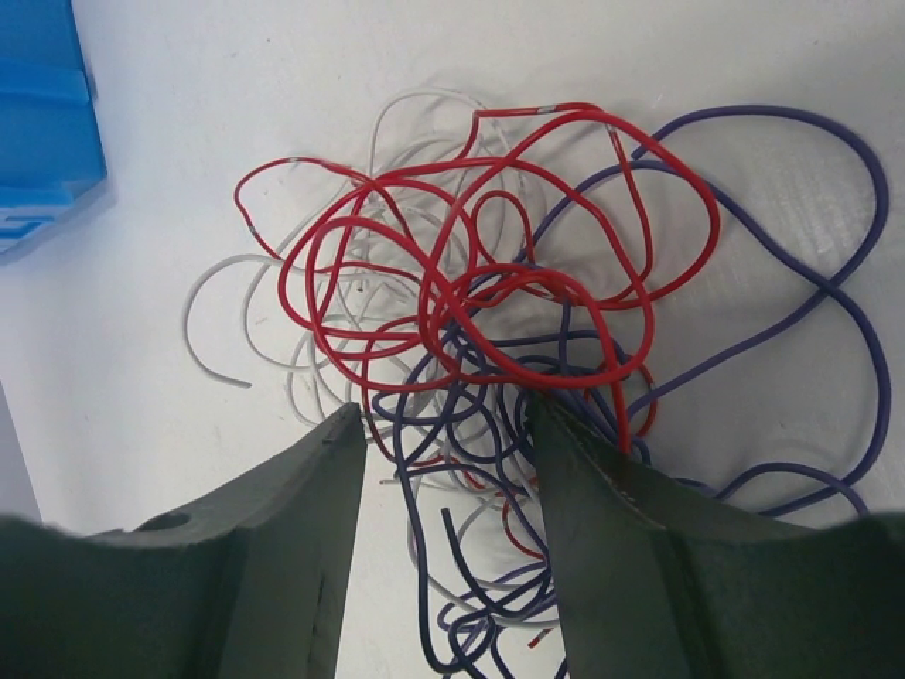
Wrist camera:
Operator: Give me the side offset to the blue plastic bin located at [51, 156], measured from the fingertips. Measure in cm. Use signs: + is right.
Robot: -21.3
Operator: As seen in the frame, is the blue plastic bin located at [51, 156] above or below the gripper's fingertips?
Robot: above
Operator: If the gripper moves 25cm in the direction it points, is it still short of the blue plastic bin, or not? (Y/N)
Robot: N
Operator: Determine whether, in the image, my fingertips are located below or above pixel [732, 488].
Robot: above
